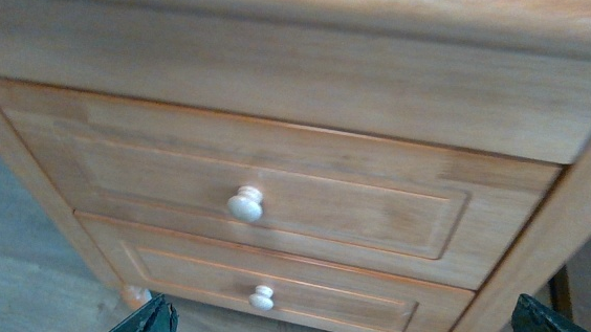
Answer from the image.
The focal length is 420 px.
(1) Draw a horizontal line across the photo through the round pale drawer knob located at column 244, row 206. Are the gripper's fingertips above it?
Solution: no
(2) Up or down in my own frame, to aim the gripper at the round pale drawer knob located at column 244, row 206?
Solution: down
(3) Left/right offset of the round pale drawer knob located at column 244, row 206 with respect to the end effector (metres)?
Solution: left by 0.047 metres
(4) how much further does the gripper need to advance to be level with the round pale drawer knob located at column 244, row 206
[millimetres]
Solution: ~176 millimetres
